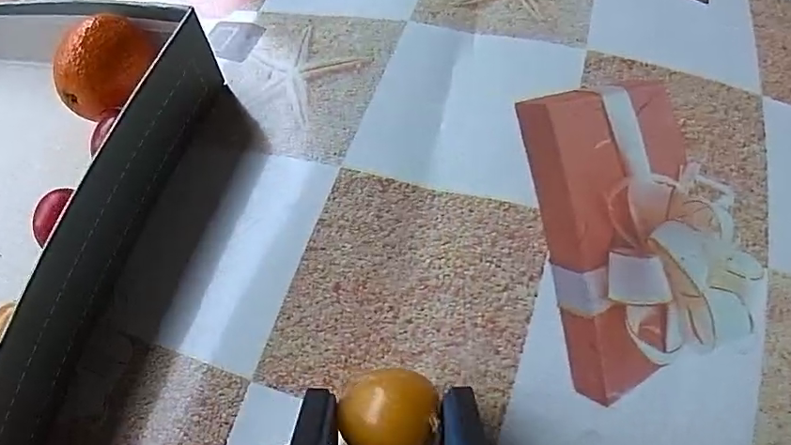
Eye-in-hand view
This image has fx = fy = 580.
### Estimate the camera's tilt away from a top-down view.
31°

